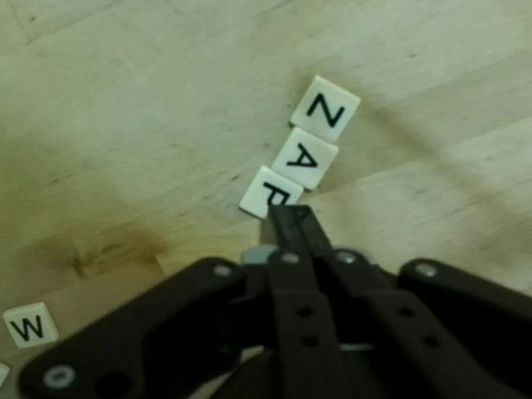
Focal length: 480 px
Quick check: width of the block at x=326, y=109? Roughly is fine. About 2 cm, judging by the image.
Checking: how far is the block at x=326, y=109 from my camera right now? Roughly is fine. 17 cm.
